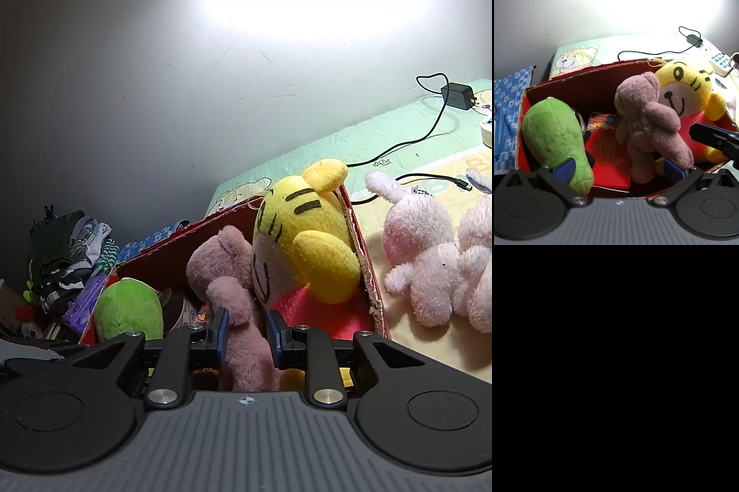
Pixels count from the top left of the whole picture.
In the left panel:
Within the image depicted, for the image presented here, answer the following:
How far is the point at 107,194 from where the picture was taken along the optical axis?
2.551ft

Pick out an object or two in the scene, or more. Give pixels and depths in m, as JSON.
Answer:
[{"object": "box", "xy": [365, 265], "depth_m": 0.143}, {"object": "mauve teddy bear", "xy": [217, 257], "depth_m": 0.224}, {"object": "black charger", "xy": [456, 95], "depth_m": 0.372}, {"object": "tiger plush", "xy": [304, 234], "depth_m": 0.150}, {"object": "green plush", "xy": [126, 306], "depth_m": 0.260}]

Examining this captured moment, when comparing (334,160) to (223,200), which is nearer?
(334,160)

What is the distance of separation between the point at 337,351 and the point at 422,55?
0.66m

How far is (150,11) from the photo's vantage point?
42.8cm

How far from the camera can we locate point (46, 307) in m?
0.65

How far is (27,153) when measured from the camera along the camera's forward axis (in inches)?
27.27

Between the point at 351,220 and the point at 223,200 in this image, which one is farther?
the point at 223,200

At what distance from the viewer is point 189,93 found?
0.56 meters

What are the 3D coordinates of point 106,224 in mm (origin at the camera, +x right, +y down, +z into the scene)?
(-418, -64, 776)

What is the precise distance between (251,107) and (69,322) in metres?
0.63

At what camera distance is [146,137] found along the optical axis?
2.125ft

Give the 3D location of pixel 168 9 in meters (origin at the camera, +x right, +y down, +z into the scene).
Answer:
(-0.167, -0.502, 0.427)

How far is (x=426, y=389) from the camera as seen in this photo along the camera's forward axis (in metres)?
0.05

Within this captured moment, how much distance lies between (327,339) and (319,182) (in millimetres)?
116

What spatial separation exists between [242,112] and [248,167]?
5.69 inches

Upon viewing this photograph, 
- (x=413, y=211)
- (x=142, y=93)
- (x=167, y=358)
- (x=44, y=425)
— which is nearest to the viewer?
(x=44, y=425)

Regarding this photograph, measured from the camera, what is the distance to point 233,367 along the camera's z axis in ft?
0.57
